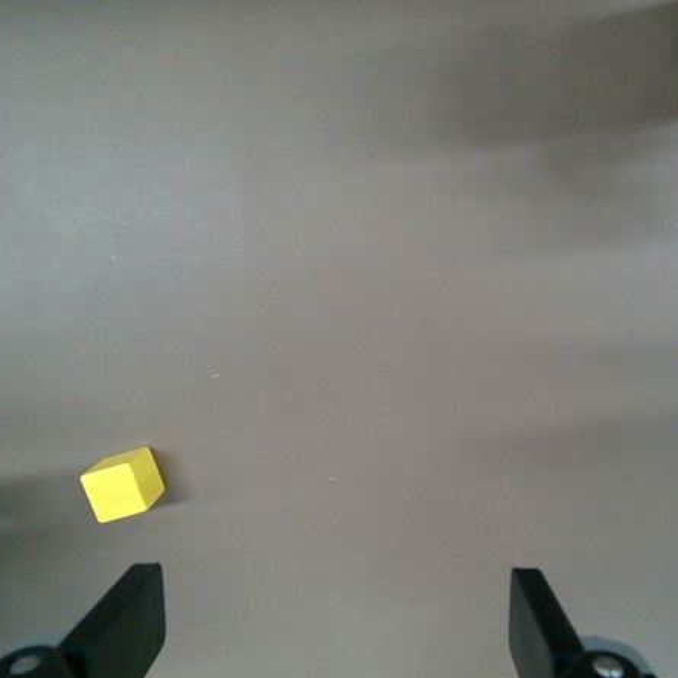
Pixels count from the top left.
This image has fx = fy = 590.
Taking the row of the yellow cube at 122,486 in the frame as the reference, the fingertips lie below it.
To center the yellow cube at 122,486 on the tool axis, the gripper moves 8.7 inches left and 3.6 inches down.
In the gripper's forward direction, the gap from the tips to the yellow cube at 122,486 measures 14.4 inches.
